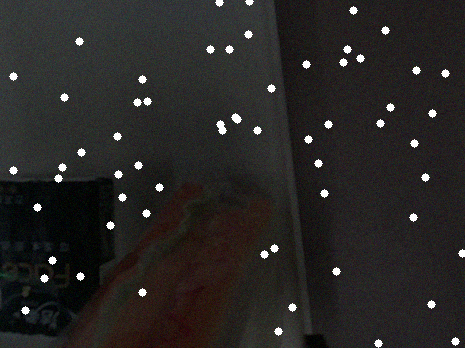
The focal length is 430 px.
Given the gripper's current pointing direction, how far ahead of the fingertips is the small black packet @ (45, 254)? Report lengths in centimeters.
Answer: 3.2 centimetres
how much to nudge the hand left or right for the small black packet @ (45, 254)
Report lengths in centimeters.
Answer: Left: 7.1 centimetres
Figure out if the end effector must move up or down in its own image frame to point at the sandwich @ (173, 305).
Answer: Up
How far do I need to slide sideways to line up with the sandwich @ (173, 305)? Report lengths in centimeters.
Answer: Left: 0.7 centimetres
